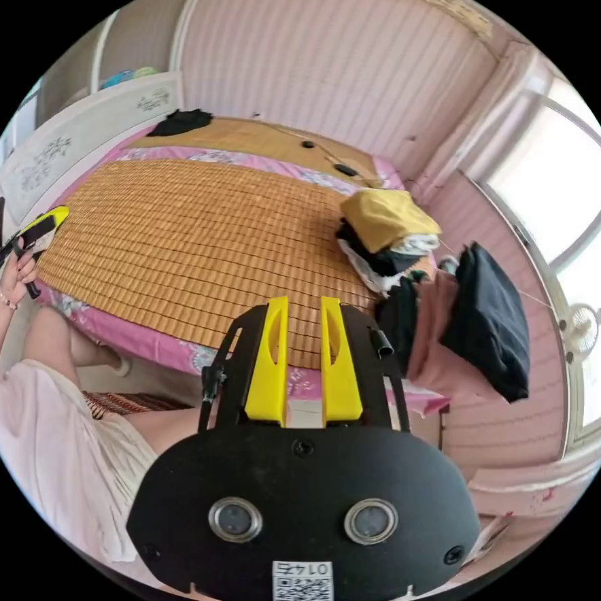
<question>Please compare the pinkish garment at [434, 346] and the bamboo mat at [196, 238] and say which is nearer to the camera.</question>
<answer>The pinkish garment</answer>
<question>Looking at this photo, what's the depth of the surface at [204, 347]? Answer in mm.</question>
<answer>Approximately 423 millimeters</answer>
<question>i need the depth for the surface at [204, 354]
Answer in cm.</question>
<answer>Approximately 41.9 centimeters</answer>
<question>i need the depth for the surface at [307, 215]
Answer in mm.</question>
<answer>Approximately 740 millimeters</answer>
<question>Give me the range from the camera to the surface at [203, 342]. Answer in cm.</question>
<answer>Approximately 42.4 centimeters</answer>
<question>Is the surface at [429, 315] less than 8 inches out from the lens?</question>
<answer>No</answer>
